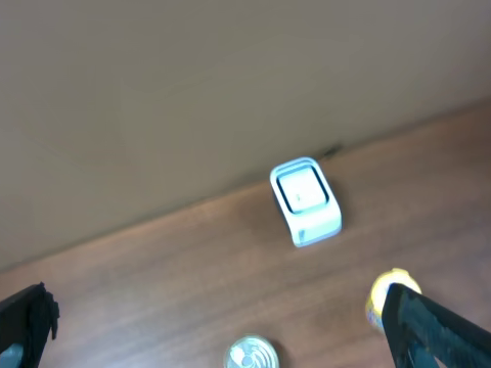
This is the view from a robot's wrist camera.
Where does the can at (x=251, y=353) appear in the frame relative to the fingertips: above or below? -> below
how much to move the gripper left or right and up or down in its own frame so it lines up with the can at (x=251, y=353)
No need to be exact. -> right by 5 centimetres, then down by 35 centimetres
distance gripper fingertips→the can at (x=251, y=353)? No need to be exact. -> 43 centimetres
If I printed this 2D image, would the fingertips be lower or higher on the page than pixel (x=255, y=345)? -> higher
